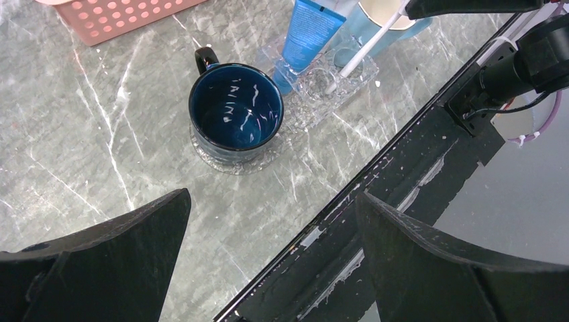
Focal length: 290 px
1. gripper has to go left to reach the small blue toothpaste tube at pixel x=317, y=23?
No.
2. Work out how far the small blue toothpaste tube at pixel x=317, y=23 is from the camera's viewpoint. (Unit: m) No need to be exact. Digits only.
0.25
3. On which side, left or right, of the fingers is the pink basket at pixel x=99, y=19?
left
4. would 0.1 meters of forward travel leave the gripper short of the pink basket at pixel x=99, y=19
Yes.
